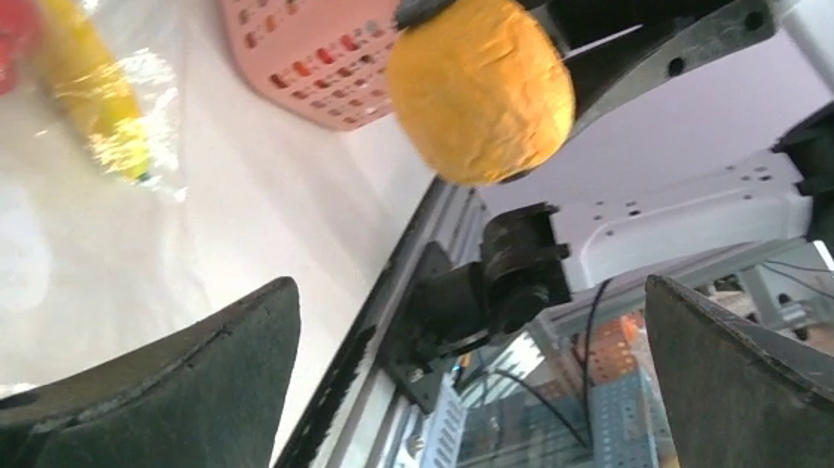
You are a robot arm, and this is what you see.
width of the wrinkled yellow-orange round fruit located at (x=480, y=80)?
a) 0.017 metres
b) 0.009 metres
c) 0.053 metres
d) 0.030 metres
c
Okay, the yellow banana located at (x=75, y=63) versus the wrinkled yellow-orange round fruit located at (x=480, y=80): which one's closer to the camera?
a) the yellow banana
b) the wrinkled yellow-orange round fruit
b
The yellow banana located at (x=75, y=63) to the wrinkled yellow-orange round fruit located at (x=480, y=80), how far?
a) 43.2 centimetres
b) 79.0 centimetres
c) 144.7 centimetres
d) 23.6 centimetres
d
